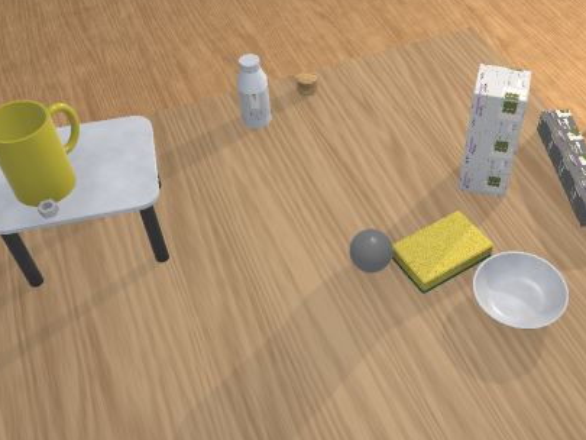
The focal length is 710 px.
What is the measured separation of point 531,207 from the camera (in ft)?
3.189

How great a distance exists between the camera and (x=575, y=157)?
980 millimetres

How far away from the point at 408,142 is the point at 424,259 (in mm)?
249

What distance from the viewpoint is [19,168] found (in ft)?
2.690

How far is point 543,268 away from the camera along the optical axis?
2.885 ft

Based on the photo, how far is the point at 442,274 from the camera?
87.8 cm

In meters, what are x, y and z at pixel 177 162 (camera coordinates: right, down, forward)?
(-0.169, -0.085, 1.076)

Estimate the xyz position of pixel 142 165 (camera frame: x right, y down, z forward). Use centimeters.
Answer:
(-18.4, -6.7, 90.3)

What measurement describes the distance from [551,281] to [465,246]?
118mm

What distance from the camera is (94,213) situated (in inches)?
33.62

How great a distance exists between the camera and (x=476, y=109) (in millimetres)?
888

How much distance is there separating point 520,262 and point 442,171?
0.202 m

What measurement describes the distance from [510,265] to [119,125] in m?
0.542

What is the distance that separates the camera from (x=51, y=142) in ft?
2.702
